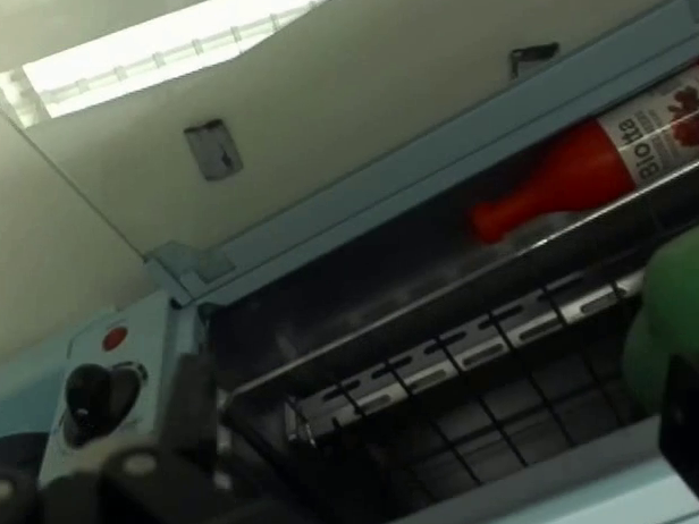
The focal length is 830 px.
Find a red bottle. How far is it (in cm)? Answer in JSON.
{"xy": [637, 142], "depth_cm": 30.1}
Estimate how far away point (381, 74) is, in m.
0.341
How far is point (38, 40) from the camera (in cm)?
32.5
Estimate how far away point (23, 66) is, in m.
0.331
